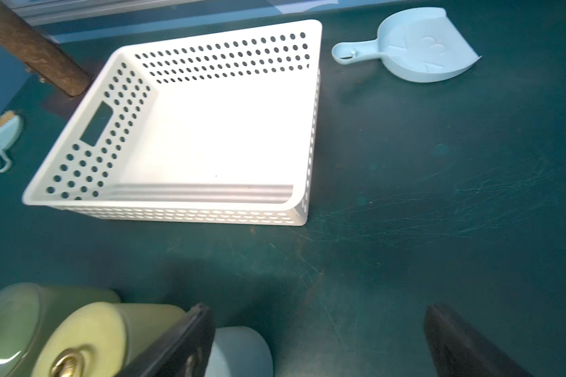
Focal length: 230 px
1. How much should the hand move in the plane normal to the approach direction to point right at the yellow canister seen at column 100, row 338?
16.9 centimetres to the left; 8.3 centimetres down
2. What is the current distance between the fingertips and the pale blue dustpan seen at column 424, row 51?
40.3 centimetres
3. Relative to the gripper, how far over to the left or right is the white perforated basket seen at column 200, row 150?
18.7 centimetres to the left
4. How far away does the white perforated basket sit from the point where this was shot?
36.1 centimetres
